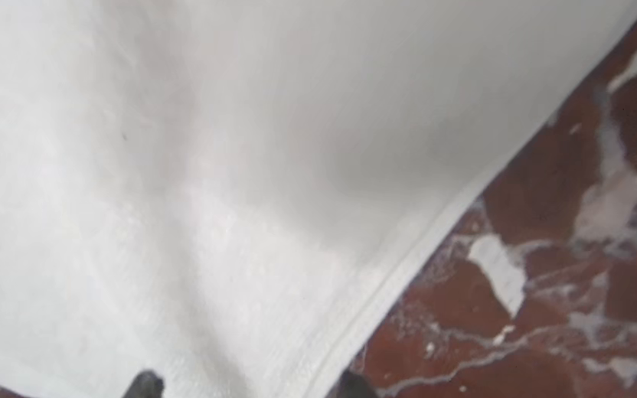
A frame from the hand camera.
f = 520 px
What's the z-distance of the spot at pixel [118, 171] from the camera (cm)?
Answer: 13.2cm.
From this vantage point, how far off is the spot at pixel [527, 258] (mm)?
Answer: 154mm.
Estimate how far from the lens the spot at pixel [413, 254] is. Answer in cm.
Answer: 15.2cm.
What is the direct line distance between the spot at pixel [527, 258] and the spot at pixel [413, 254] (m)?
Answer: 0.031m.
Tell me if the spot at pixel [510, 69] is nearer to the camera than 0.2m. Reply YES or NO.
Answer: YES.
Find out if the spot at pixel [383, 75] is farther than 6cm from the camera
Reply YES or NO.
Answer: YES.
